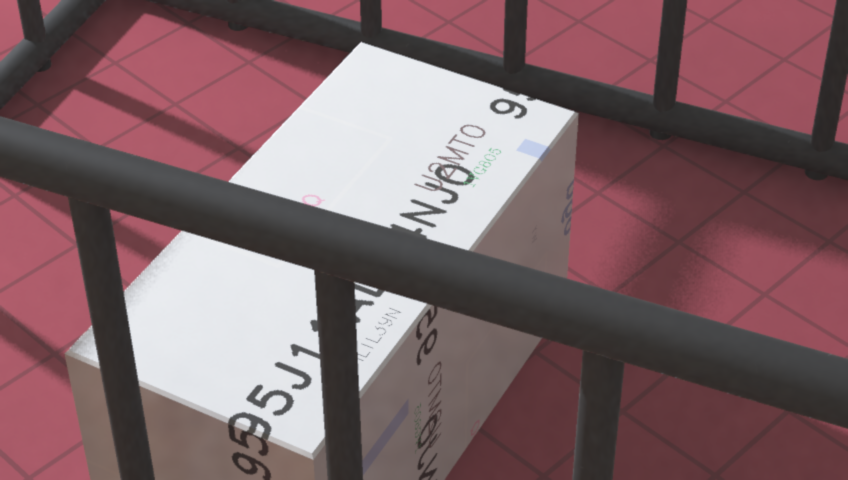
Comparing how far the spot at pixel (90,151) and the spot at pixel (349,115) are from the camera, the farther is the spot at pixel (349,115).
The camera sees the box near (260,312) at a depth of 0.400 metres.
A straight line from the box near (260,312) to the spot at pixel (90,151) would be 0.094 metres long.
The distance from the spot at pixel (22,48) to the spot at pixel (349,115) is 0.163 metres.
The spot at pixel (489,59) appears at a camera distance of 0.564 metres.
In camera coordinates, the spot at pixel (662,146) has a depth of 0.551 metres.
